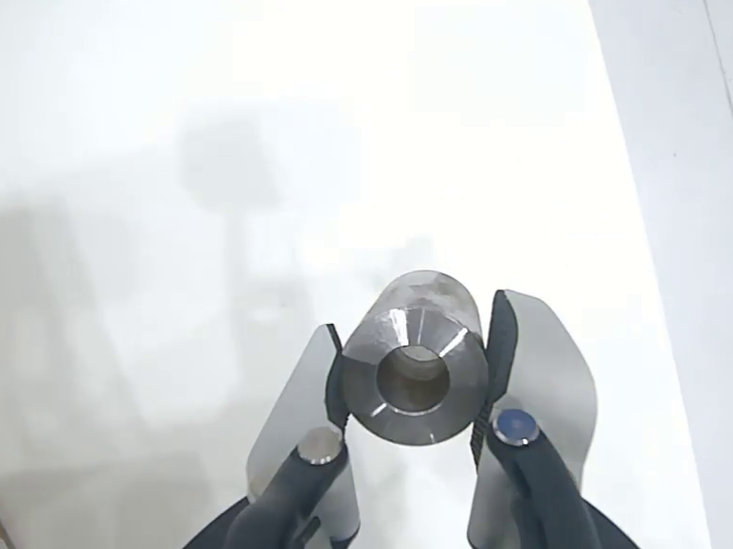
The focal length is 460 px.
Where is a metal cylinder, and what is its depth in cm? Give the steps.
Pixel: (413, 359)
Endpoints: (343, 357), (485, 357)
Size in pixels = 485 - 343 = 142 px
Real size ≈ 3.2 cm
Distance = focal length × real size / size in pixels = 460 × 3.2 / 142 = 10.4 cm
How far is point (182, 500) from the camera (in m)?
0.221
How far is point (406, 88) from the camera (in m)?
0.188
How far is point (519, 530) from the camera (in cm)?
7.8
